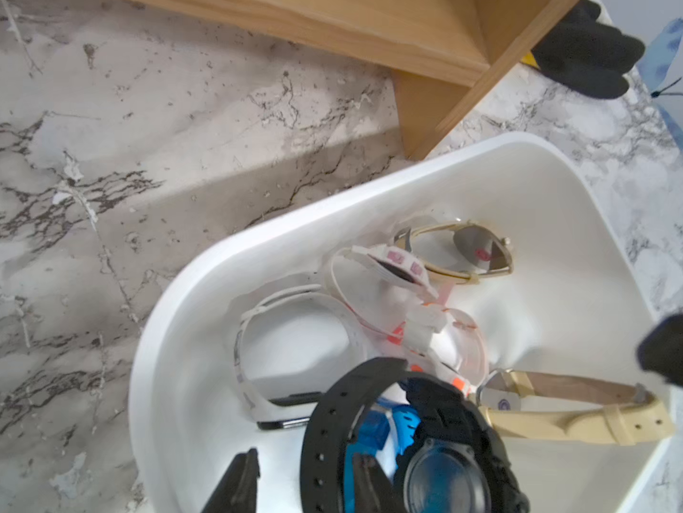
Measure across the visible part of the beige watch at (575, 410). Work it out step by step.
Physical span ≈ 3.1 cm
Edge pixels: (573, 440), (579, 377)
Span in the image = √((579 - 573)² + (440 - 377)²) = 63 px
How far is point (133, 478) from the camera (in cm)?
13.5
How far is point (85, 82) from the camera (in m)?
0.16
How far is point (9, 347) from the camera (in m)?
0.13
